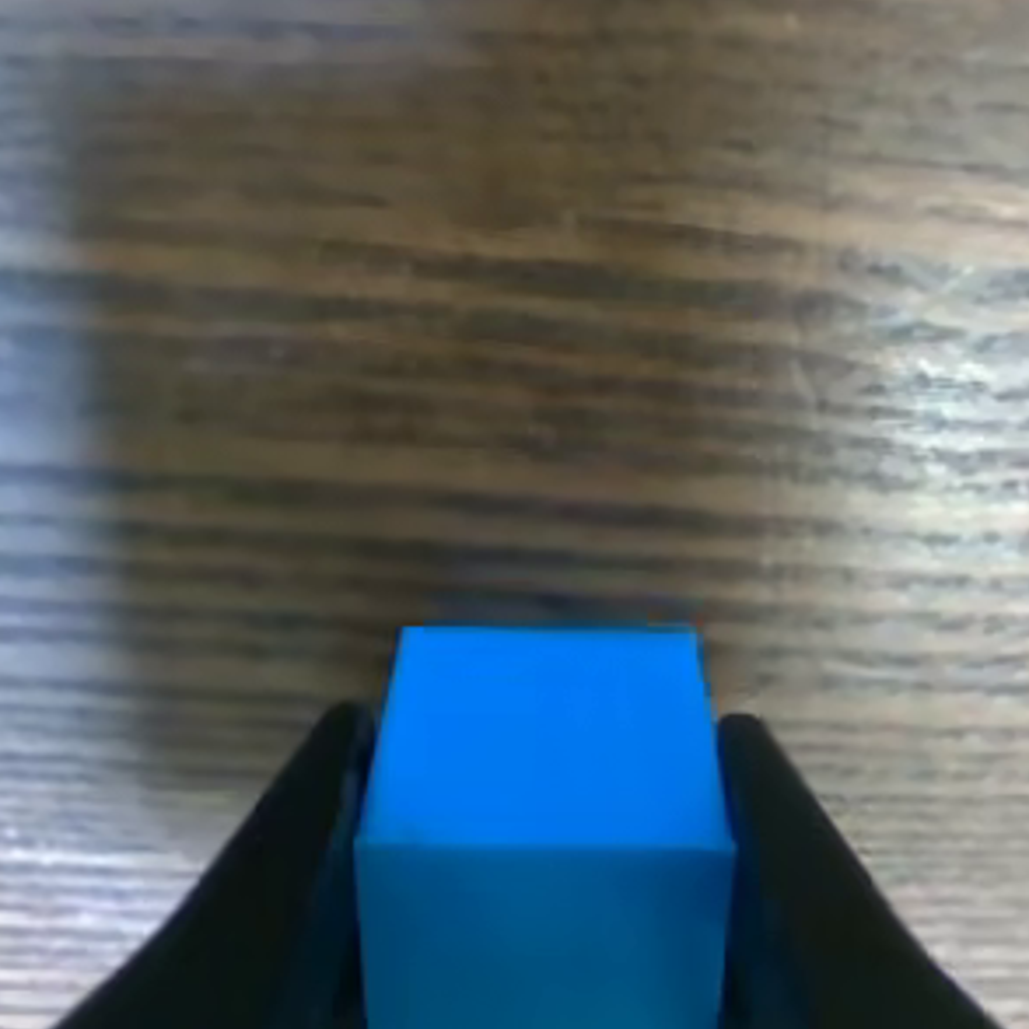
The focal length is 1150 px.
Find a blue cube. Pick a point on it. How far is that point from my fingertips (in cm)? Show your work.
Where the fingertips would meet: pixel (541, 768), depth ≈ 9.8 cm
Blue cube: pixel (547, 852), depth ≈ 7.6 cm
Ahead = object depth - fingertip depth = 7.6 - 9.8 = -2.2 cm
Right of the fingertips ≈ 0.0 cm
Down from the fingertips ≈ -0.1 cm
Total distance = √(ahead² + right² + down²) = √((-2.2)² + 0.0² + (-0.1)²) = 2.2 cm
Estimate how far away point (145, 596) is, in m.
0.099
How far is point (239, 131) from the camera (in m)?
0.083
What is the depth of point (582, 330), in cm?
8.9
